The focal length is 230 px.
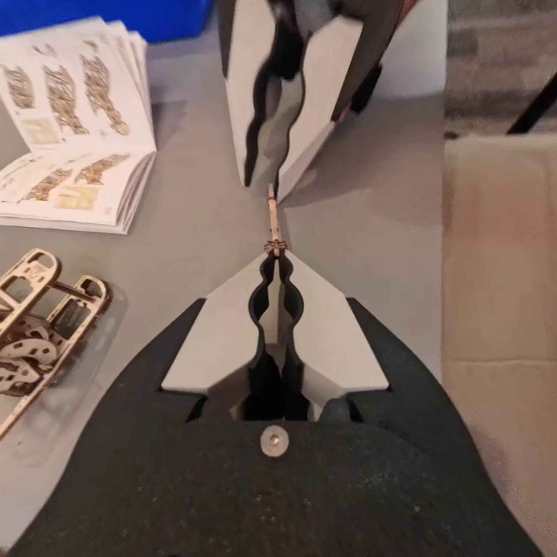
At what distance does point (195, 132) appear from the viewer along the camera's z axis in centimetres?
22.6

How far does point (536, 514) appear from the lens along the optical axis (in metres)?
0.13

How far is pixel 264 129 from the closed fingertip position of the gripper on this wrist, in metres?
0.13

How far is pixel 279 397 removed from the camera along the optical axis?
0.475 feet

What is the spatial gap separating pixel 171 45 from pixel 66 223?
242 mm

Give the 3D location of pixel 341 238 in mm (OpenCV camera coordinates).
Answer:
(45, -29, 167)

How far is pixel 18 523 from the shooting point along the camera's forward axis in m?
0.15

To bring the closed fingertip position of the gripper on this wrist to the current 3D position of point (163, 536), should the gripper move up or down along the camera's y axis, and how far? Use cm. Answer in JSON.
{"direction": "down", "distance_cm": 5.6}

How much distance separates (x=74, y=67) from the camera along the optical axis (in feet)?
0.66

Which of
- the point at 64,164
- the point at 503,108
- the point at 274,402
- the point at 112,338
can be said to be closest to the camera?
the point at 274,402

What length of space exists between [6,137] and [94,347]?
312 millimetres

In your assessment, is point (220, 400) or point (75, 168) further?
point (75, 168)

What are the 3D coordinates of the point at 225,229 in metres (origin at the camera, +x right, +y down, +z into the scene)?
(-0.042, -0.039, 0.188)

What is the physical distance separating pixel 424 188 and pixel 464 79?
1239 mm

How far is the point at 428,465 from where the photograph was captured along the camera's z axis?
0.05 metres

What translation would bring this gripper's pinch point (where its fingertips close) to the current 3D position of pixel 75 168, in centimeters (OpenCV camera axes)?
(-19.0, -8.8, 6.6)

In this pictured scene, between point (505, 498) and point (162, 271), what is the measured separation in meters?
0.27

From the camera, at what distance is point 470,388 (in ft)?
0.51

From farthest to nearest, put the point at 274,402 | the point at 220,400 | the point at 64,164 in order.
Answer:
the point at 64,164, the point at 274,402, the point at 220,400

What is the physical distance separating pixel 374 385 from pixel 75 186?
276mm

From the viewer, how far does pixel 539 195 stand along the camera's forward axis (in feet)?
0.58

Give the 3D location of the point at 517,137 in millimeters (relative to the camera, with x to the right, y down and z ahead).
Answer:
(202, -119, 198)

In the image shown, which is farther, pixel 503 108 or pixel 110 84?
pixel 503 108

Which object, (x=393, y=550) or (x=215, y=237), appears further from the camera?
(x=215, y=237)

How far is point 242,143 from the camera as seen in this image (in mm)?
159

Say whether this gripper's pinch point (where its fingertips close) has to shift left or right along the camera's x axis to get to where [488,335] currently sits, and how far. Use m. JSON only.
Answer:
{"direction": "right", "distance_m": 0.142}

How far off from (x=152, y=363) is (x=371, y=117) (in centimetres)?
23.0
